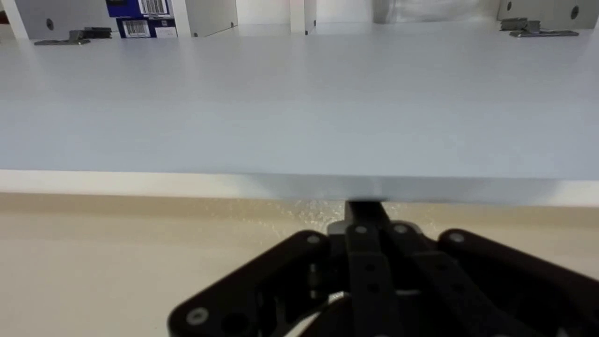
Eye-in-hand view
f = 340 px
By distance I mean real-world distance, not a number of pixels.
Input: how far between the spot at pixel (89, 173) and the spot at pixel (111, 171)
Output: Around 1.0cm.
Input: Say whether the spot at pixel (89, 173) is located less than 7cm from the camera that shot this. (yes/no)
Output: No.
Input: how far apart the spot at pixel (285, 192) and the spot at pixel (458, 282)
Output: Around 7.8cm.
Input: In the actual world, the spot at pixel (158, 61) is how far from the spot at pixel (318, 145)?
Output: Around 24.7cm.
